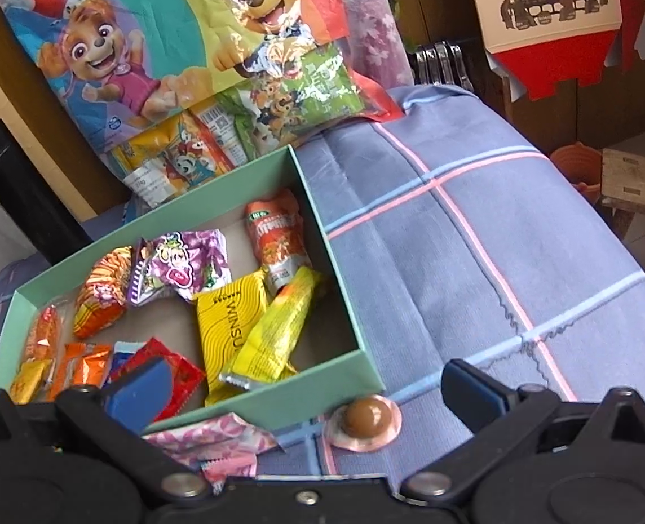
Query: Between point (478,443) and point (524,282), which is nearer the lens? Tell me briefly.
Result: Point (478,443), it seems.
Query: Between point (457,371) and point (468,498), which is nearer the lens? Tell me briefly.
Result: Point (468,498), it seems.
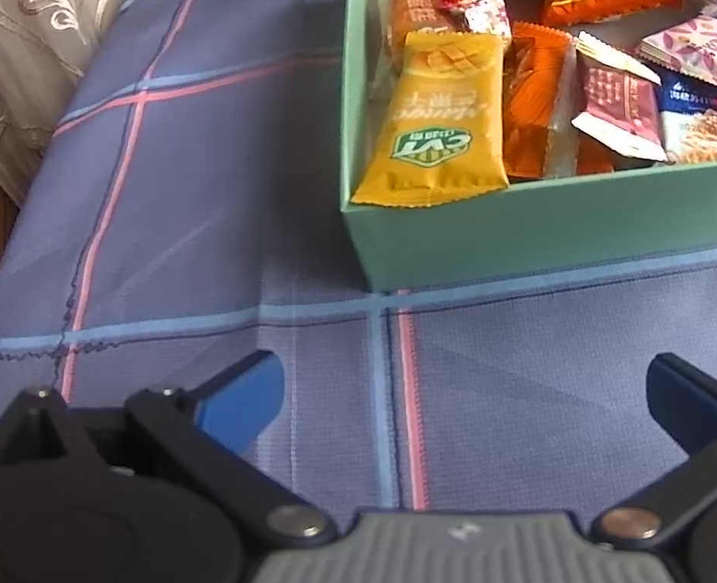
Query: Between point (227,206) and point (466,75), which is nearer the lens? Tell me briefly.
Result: Point (466,75), it seems.
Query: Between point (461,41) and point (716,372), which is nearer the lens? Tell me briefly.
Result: Point (716,372), it seems.
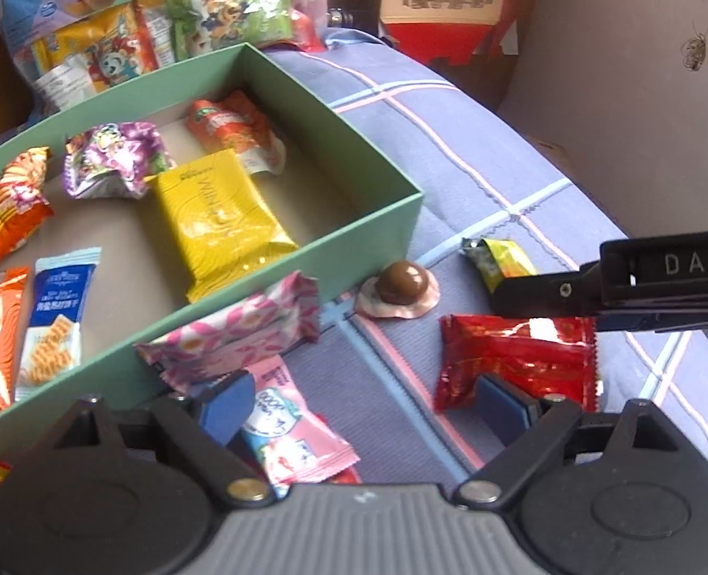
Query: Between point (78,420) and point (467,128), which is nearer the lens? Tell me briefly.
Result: Point (78,420), it seems.
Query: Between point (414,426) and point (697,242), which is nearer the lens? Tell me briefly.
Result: Point (697,242), it seems.
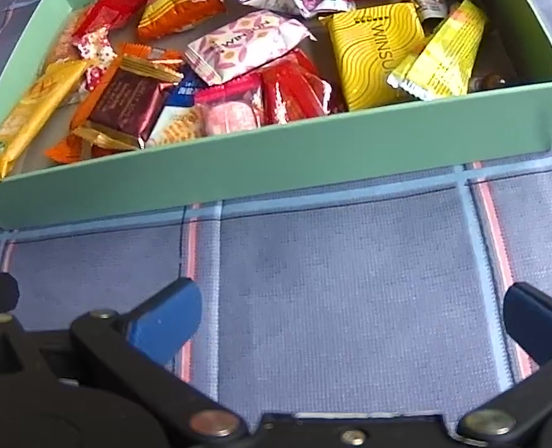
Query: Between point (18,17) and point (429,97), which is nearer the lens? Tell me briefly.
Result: Point (429,97), it seems.
